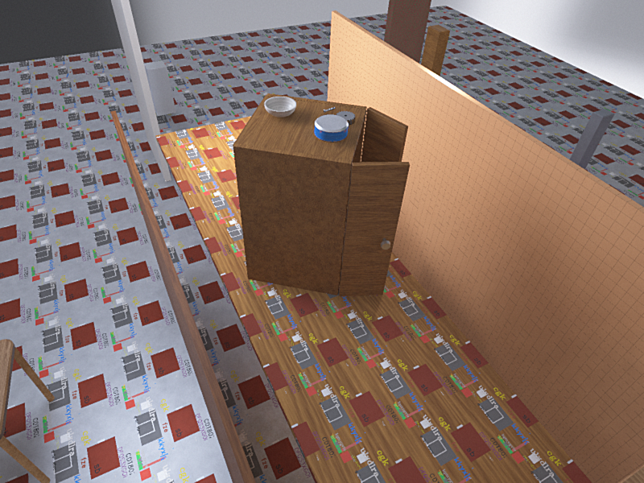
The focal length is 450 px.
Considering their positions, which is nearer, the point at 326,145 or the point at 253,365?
the point at 326,145

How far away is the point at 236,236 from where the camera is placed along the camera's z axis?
5.168 feet

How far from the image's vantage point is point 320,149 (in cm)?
110.2

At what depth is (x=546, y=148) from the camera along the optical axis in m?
1.258

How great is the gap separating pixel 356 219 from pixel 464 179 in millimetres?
610

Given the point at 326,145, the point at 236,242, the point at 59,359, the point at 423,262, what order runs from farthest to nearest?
the point at 59,359, the point at 423,262, the point at 236,242, the point at 326,145

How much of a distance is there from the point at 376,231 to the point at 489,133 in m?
0.541

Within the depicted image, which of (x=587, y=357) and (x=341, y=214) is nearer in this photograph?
(x=341, y=214)

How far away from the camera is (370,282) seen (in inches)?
53.45

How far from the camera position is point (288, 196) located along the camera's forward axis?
116.9 cm

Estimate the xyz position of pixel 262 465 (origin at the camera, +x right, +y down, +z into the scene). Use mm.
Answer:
(-252, 957, 1911)

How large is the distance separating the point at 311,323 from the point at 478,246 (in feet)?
2.325

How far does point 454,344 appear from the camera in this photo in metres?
1.288

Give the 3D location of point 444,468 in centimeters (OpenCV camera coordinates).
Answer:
(28.5, 52.7, 104.1)

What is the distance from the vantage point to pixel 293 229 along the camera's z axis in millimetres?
1246

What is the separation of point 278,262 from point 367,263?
26.9 centimetres

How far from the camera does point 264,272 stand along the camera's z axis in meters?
1.396
